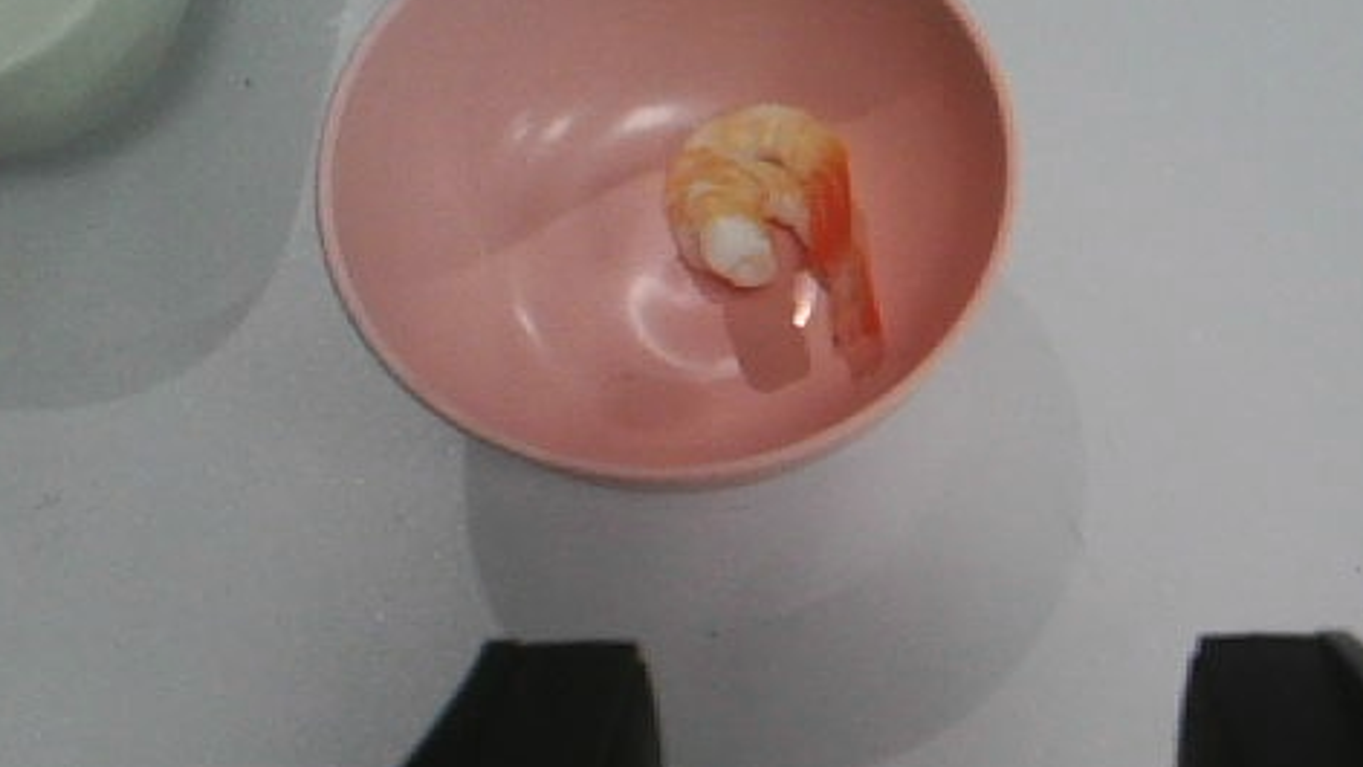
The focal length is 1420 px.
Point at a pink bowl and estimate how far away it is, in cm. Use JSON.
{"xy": [513, 105], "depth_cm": 31.3}
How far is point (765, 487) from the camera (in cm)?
31.6
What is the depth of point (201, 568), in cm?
30.4
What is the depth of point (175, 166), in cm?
33.9
